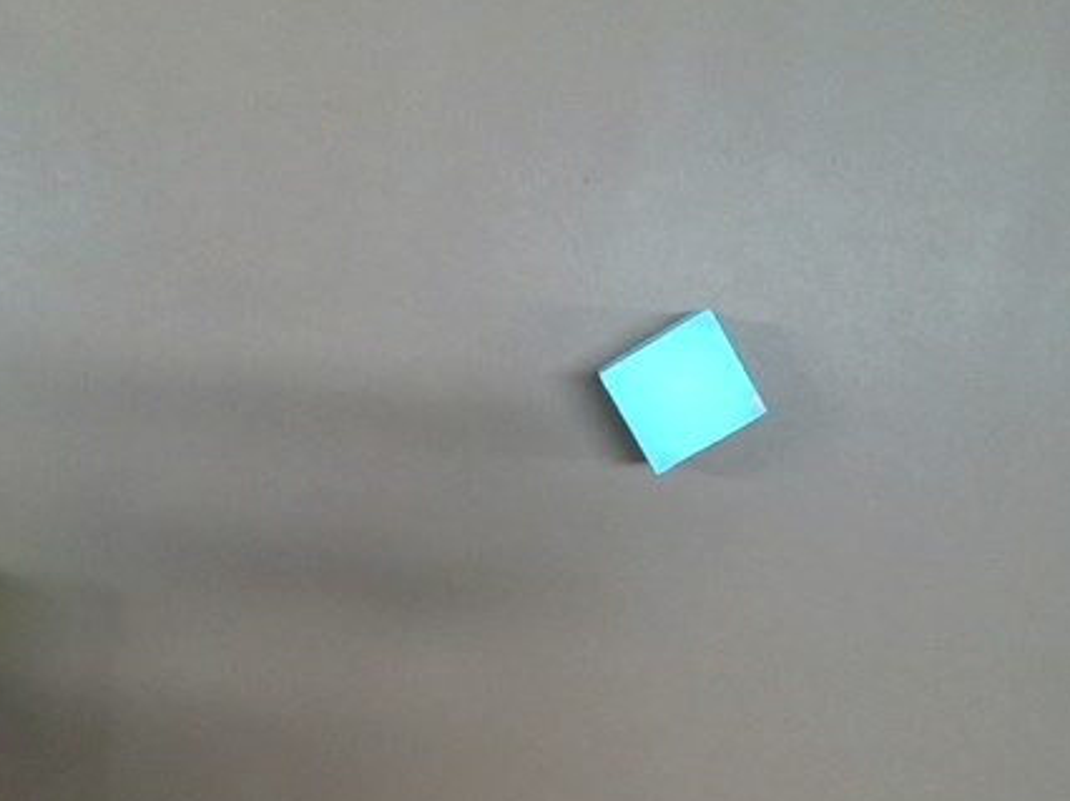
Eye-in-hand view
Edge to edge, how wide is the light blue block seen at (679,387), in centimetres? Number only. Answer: 6.0
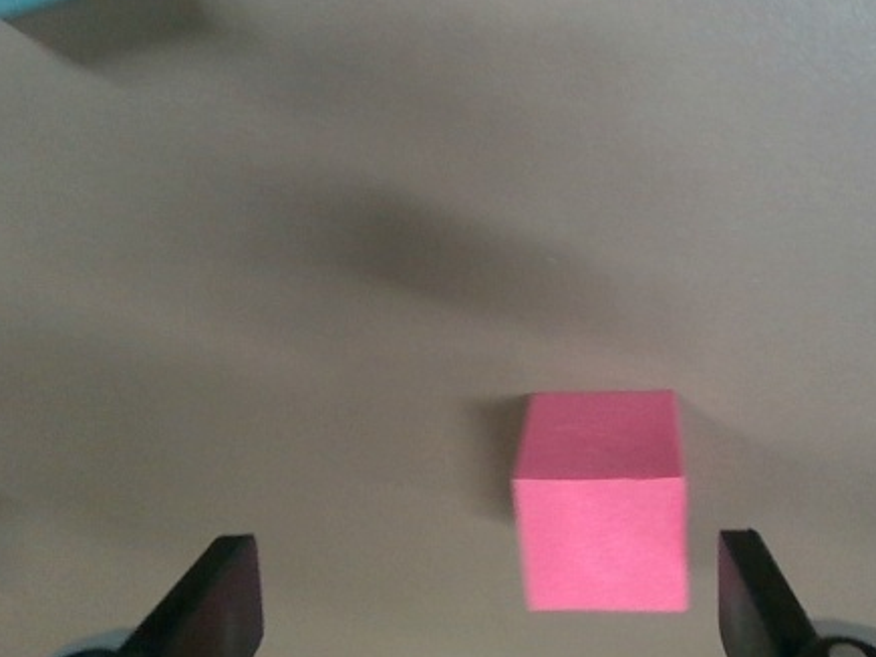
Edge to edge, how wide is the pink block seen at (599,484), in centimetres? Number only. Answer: 5.9
